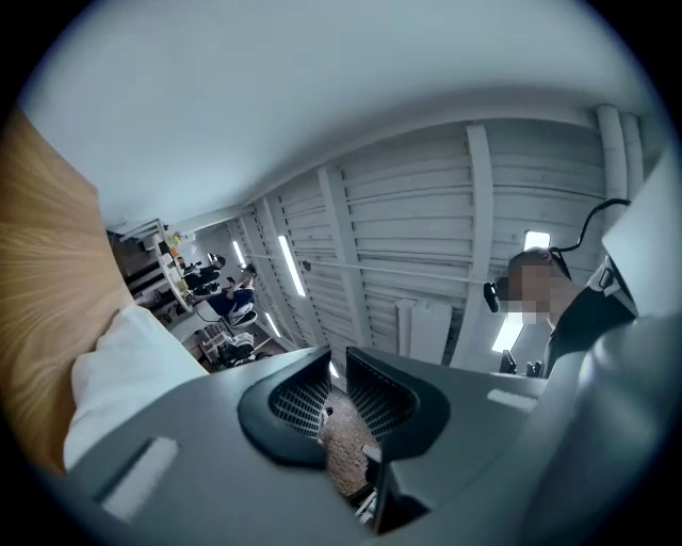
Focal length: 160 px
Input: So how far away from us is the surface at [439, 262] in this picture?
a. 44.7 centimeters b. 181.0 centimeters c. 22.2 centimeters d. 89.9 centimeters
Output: b. 181.0 centimeters
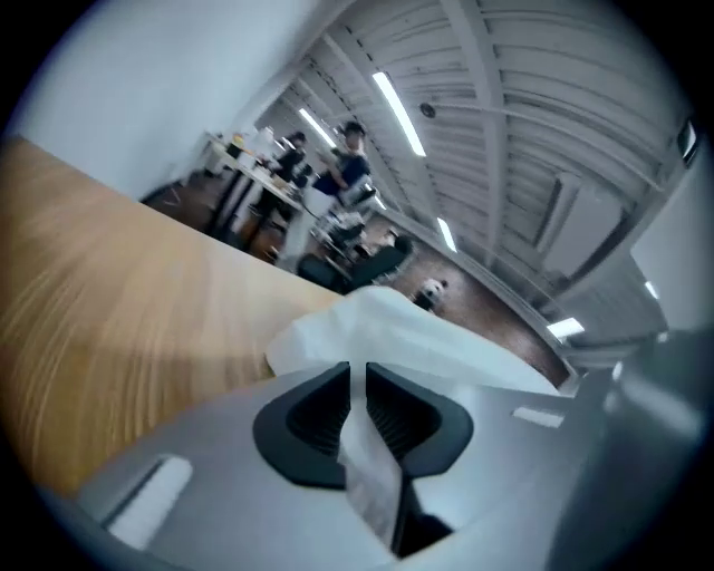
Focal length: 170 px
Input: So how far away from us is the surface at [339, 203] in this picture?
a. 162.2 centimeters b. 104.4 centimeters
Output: a. 162.2 centimeters
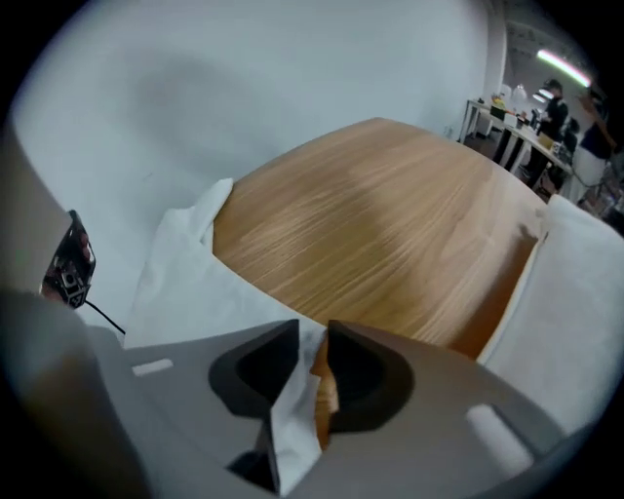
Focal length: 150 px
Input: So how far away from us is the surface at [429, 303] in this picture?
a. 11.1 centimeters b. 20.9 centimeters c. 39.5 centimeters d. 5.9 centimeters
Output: a. 11.1 centimeters
